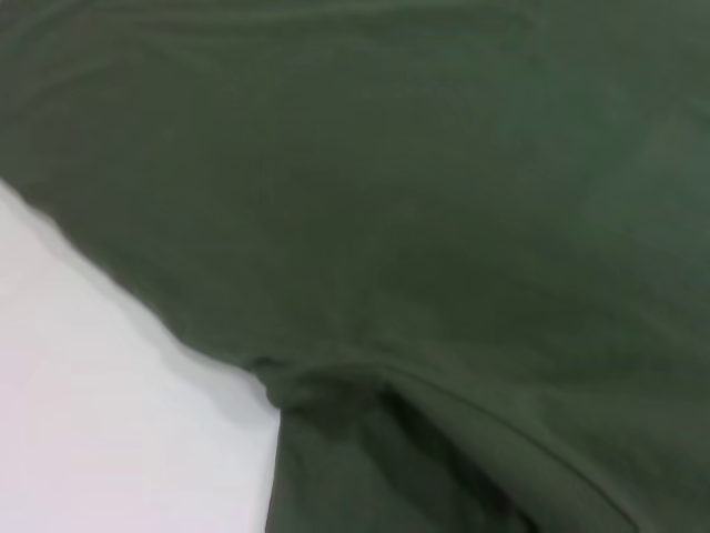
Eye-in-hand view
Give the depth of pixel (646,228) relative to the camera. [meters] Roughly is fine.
0.30 meters
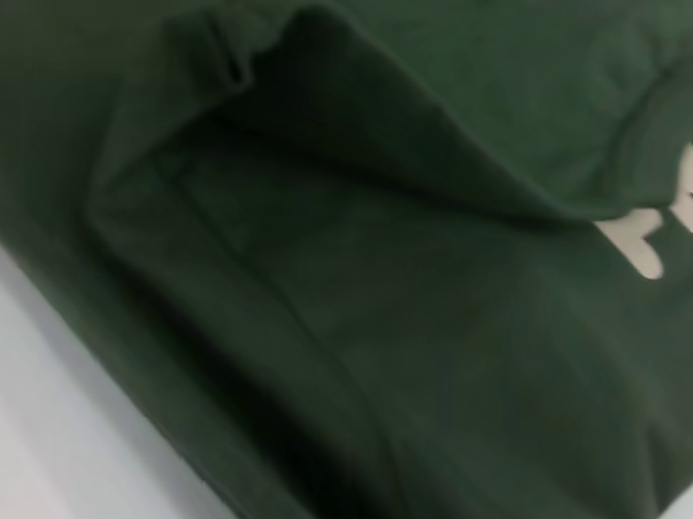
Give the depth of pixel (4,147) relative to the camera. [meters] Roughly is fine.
0.25 meters
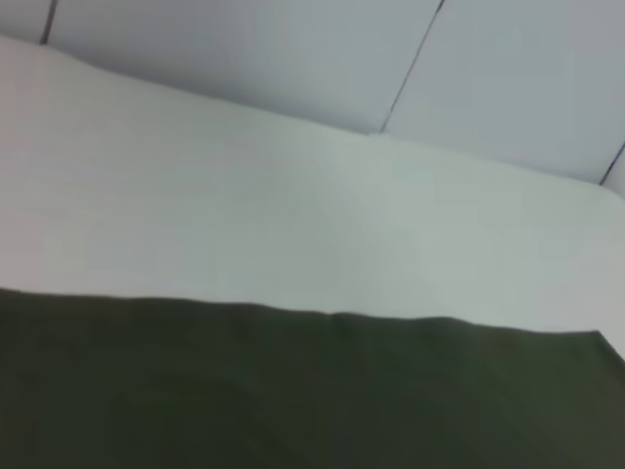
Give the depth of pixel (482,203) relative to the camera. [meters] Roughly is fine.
0.88 meters
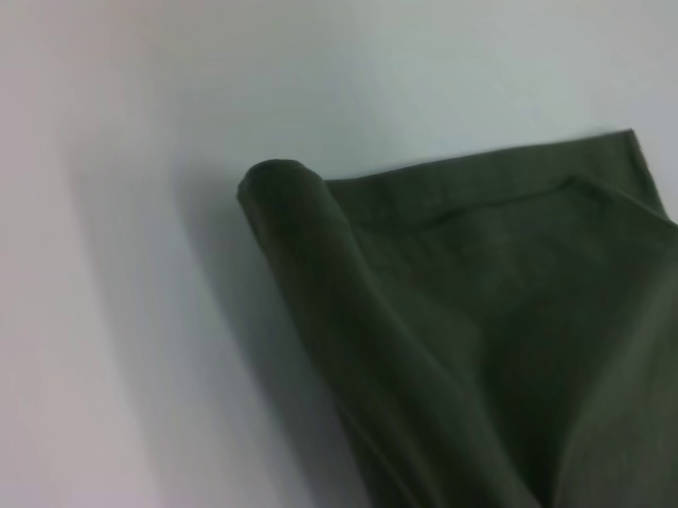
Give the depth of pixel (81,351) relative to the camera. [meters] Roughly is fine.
0.19 meters
